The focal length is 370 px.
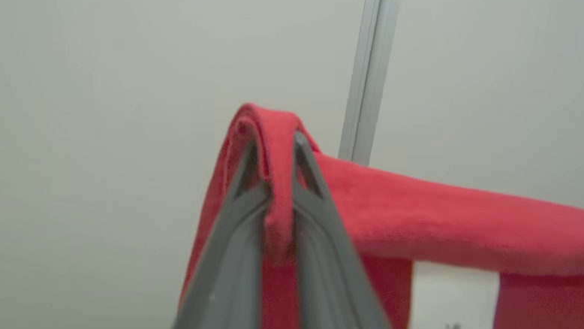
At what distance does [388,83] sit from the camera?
603mm

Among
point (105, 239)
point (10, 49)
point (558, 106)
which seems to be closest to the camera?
point (10, 49)

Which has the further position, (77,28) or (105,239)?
(105,239)

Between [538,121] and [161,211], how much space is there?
0.678 metres

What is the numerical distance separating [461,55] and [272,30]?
0.325 meters

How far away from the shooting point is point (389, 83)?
60.3 cm

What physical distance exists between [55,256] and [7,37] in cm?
33.5

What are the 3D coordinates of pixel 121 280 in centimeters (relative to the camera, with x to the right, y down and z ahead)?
(-27.2, 18.4, 61.2)

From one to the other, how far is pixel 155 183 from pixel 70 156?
0.127 metres

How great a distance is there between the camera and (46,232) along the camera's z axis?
572 millimetres

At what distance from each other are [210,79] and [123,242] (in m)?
0.291

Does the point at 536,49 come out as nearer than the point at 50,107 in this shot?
No

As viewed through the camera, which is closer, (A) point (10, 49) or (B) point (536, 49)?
(A) point (10, 49)

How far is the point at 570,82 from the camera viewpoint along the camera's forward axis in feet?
2.187

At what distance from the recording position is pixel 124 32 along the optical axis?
50.1cm

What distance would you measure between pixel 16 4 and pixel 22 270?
15.80 inches

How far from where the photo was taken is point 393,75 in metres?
0.601

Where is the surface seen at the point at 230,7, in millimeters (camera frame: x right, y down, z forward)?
(-91, -230, 522)

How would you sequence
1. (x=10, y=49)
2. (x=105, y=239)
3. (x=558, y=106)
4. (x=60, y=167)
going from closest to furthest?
(x=10, y=49) → (x=60, y=167) → (x=105, y=239) → (x=558, y=106)

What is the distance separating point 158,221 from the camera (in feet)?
1.945

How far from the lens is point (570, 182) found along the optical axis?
0.719 metres

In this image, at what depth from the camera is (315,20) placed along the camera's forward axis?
1.816 feet

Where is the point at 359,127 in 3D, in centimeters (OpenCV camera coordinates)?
(11.2, -6.2, 61.4)
